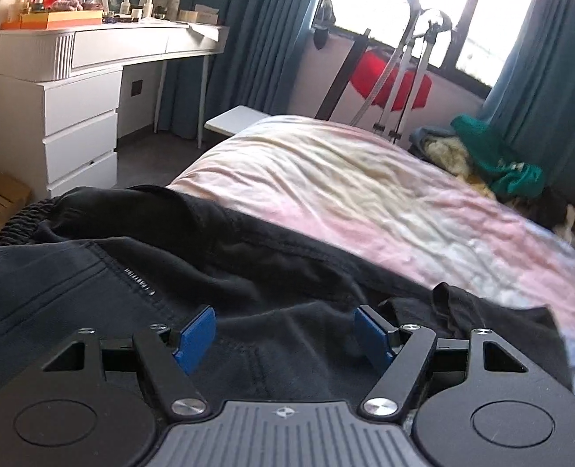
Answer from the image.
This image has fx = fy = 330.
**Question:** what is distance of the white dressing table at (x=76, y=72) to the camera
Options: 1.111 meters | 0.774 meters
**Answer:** 0.774 meters

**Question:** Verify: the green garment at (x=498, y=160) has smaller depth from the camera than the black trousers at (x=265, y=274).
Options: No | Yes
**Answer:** No

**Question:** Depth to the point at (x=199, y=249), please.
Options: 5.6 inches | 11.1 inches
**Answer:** 11.1 inches

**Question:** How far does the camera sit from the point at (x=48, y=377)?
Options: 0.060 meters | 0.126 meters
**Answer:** 0.060 meters

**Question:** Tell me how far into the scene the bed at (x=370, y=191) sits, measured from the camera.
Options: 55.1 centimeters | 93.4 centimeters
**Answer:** 55.1 centimeters

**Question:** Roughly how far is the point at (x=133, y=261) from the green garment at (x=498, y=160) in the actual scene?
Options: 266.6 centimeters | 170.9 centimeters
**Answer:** 170.9 centimeters

